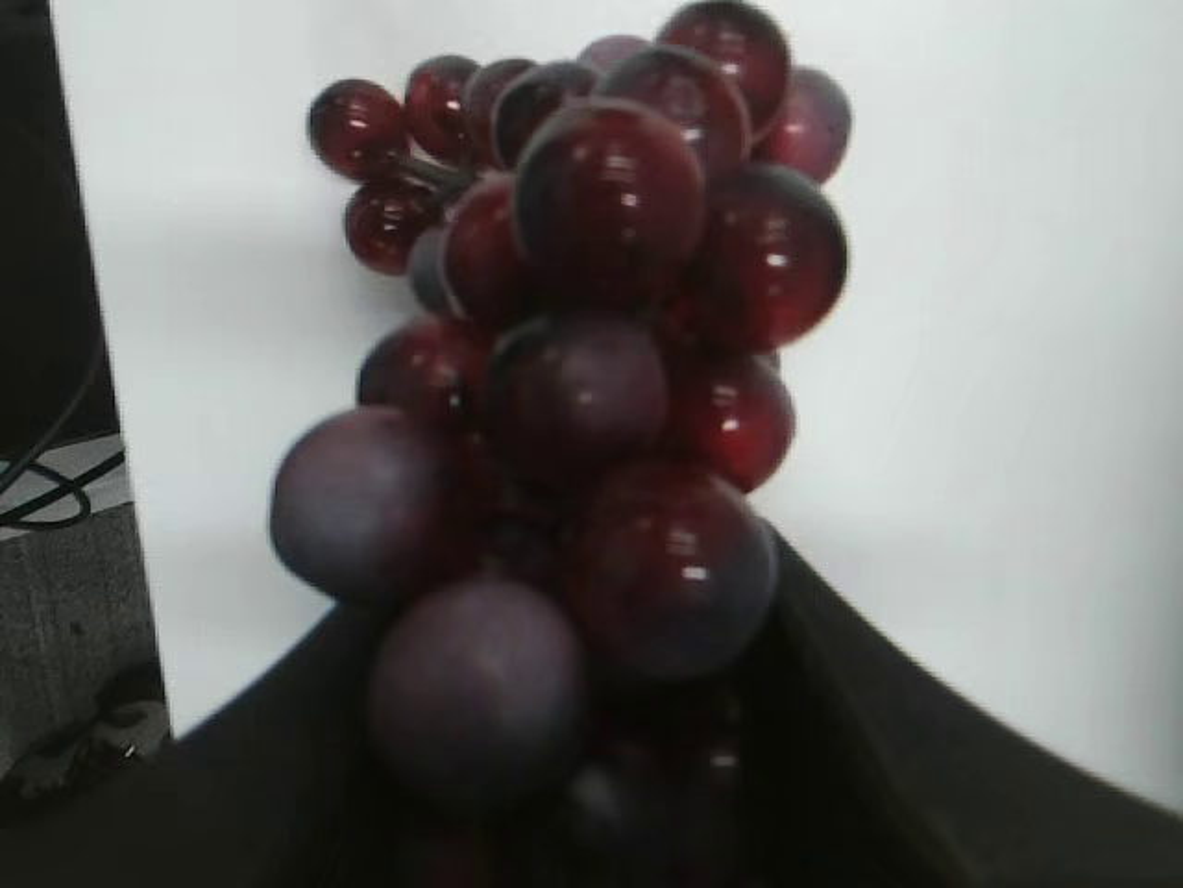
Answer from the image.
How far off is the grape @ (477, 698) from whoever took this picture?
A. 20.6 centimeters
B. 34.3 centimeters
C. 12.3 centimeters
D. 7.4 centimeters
D
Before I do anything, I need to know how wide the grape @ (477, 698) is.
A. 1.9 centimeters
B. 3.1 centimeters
A
